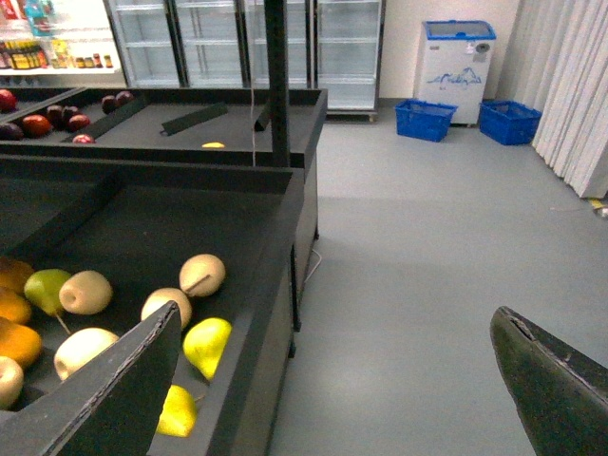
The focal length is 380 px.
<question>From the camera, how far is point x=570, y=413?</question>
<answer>0.074 m</answer>
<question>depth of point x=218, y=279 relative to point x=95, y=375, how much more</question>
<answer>0.636 m</answer>
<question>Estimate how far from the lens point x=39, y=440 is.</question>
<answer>0.058 m</answer>
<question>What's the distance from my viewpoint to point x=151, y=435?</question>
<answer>0.086 m</answer>
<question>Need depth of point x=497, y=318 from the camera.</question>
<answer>0.098 m</answer>
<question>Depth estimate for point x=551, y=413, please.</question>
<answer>0.079 m</answer>
